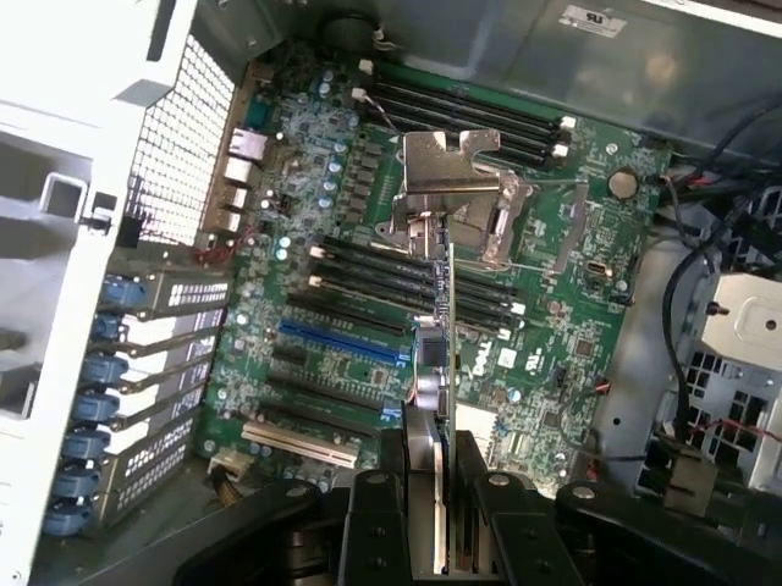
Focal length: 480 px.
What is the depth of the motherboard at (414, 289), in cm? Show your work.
True size ≈ 28.7 cm
Edges: (236, 250), (617, 334)
Apparent size = sqrt((617 - 236)^2 + (334 - 250)^2) = 390 px
Distance from the camera = focal length * true size / apparent size = 480 * 28.7 / 390 = 35.3 cm
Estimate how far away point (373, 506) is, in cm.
9.4
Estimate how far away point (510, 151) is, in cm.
34.5
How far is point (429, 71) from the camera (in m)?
0.347
